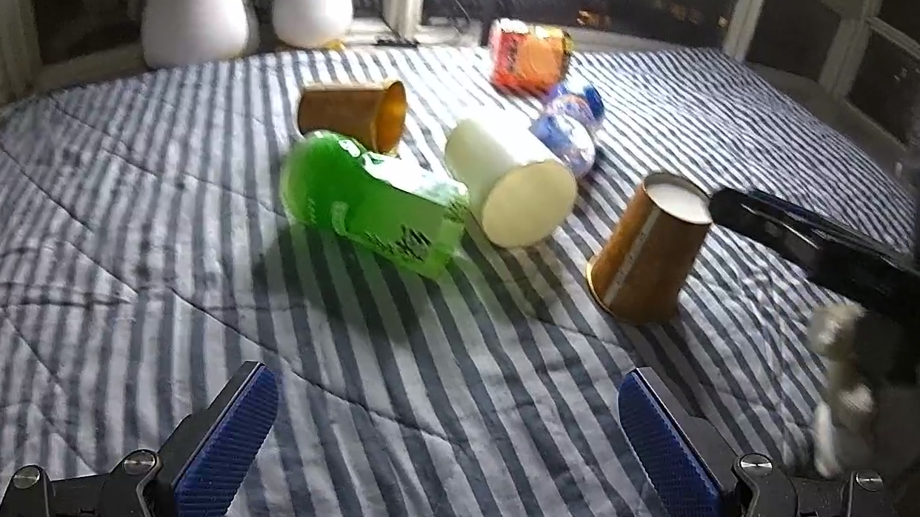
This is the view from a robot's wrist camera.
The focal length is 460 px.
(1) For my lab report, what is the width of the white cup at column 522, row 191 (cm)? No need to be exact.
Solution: 7 cm
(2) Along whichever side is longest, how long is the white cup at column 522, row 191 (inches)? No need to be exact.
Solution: 4 in
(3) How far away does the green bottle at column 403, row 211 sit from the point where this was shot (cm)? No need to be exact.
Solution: 27 cm
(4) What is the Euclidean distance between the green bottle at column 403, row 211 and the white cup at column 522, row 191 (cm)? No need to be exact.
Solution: 8 cm
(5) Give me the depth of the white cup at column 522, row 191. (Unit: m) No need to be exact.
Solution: 0.30 m
